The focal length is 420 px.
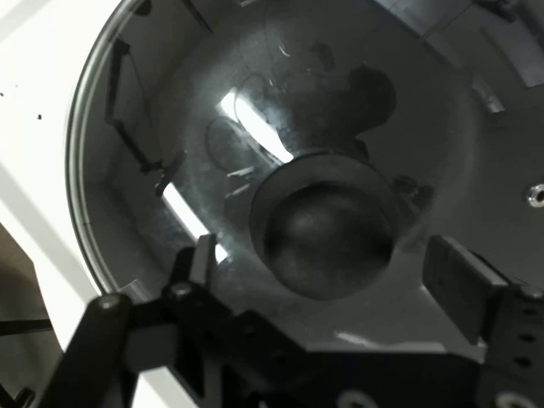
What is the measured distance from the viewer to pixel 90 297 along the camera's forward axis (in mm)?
342

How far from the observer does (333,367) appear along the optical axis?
8.7 cm

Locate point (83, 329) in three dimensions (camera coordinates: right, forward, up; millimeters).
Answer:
(-46, 99, -31)

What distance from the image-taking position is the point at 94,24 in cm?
27.7

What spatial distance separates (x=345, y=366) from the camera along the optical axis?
9.1cm

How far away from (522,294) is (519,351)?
0.04 m

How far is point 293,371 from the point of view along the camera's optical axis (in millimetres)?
83

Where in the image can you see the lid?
(185, 114)

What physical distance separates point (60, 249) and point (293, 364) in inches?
11.99

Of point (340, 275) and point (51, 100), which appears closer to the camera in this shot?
point (340, 275)

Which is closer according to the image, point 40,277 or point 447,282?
point 447,282

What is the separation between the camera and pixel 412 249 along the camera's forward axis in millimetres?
291

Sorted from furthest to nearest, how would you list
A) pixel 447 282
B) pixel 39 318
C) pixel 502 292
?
pixel 39 318, pixel 447 282, pixel 502 292

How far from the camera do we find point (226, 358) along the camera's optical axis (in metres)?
0.09

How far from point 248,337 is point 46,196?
291 millimetres

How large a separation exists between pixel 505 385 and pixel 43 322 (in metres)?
1.29

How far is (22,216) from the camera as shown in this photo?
0.31 metres

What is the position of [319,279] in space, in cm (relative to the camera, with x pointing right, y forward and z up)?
(1.7, 15.6, -2.8)
